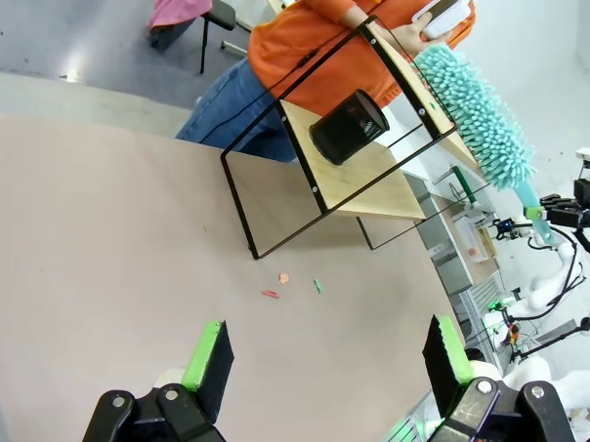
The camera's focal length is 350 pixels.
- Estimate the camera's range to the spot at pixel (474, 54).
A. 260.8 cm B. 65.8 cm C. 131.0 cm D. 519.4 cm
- A
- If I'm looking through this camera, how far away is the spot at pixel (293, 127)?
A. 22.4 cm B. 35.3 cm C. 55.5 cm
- C
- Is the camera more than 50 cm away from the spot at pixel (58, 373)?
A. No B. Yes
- A
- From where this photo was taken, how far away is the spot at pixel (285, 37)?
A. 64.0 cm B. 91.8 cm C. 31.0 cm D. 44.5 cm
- A
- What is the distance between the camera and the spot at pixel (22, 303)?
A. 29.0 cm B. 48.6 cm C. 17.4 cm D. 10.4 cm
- A
